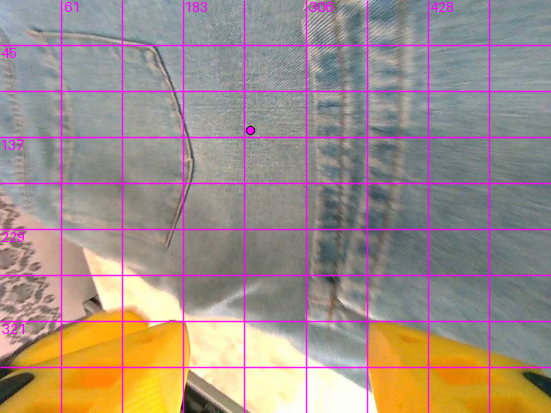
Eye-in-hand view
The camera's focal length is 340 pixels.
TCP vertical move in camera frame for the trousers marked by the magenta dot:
Up
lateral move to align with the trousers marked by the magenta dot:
Left 14mm
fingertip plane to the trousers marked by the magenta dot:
112mm
